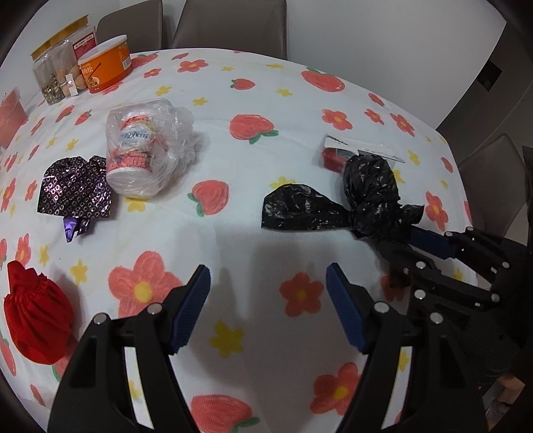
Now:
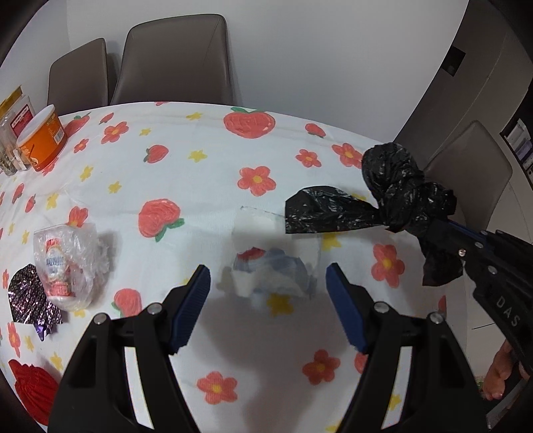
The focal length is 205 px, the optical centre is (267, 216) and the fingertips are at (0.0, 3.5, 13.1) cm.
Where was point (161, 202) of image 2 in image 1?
[254, 116]
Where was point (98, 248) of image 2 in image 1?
[191, 135]
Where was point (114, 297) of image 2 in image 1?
[193, 188]
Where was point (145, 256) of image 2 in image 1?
[237, 154]
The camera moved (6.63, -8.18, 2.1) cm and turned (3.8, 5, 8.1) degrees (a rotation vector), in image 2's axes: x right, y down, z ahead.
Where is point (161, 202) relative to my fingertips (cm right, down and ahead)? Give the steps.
In image 1: (254, 116)
Lens distortion: too large to triangulate
Estimated depth: about 20.6 cm
Right of the camera: about -11.8 cm
Down from the camera: about -1.6 cm
From the fingertips = (right, down, depth) - fingertips = (-11.8, -1.6, 20.6) - (0.0, 3.5, 13.1) = (-11.8, -5.1, 7.5) cm
Between the fingers? no
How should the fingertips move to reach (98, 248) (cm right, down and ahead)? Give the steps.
In image 1: (191, 135)
Lens distortion: too large to triangulate
Estimated depth: about 14.3 cm
Right of the camera: about -16.0 cm
Down from the camera: about 3.0 cm
From the fingertips = (right, down, depth) - fingertips = (-16.0, 3.0, 14.3) - (0.0, 3.5, 13.1) = (-16.0, -0.5, 1.2) cm
Between the fingers? no
